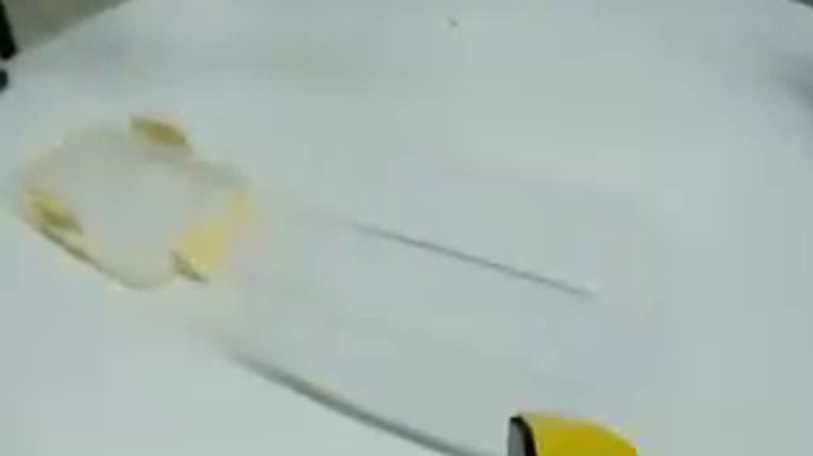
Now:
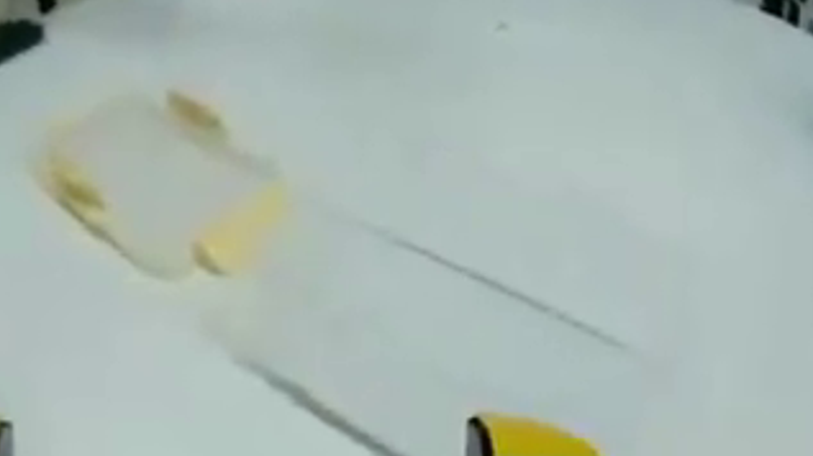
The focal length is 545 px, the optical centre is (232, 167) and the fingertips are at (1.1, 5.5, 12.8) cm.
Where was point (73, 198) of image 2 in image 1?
[52, 225]
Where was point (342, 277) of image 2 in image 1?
[319, 270]
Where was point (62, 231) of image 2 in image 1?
[45, 257]
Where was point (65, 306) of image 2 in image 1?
[53, 325]
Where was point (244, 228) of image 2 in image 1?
[219, 234]
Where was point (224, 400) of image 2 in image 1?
[217, 396]
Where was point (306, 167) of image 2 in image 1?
[274, 173]
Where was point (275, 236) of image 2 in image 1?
[250, 239]
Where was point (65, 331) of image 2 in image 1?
[55, 348]
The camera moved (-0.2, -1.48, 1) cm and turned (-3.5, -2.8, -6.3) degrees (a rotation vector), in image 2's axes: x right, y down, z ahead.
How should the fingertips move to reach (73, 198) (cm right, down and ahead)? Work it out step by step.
Match in image 1: (52, 225)
Lens distortion: small
Corrected for the turn = (52, 225) rotated by (3.5, 2.8, 6.3) degrees = (78, 173)
Shift in y = 173 - 198 = -25 px
Pixels from centre = 173 - 167 = 6 px
Depth = (focal length * move down - pixels from centre * move ahead) / shift = (545 * (-1.48) - 6 * 1) / (-25) = (-806.6 - 6) / (-25) = -812.6 / (-25) = 32.5 cm
Right of the camera: about -9.8 cm
Down from the camera: about 1.9 cm
From the fingertips = (right, down, depth) - fingertips = (-9.8, 1.9, 32.5) - (1.1, 5.5, 12.8) = (-10.9, -3.6, 19.7) cm
Would closing now pinch that exact spot? no
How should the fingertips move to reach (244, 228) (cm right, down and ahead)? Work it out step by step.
Match in image 1: (219, 234)
Lens distortion: small
Corrected for the turn = (219, 234) rotated by (3.5, 2.8, 6.3) degrees = (240, 200)
Shift in y = 200 - 228 = -28 px
Pixels from centre = 200 - 167 = 33 px
Depth = (focal length * move down - pixels from centre * move ahead) / shift = (545 * (-1.48) - 33 * 1) / (-28) = (-806.6 - 33) / (-28) = -839.6 / (-28) = 30.0 cm
Right of the camera = (x - centre x) * depth / focal length = (244 - 232) * 30.0 / 545 = 0.7 cm
Down from the camera = (y - centre y) * depth / focal length = (228 - 167) * 30.0 / 545 = 3.4 cm
From the fingertips = (right, down, depth) - fingertips = (0.7, 3.4, 30.0) - (1.1, 5.5, 12.8) = (-0.4, -2.1, 17.2) cm
Would closing now pinch that exact spot? no
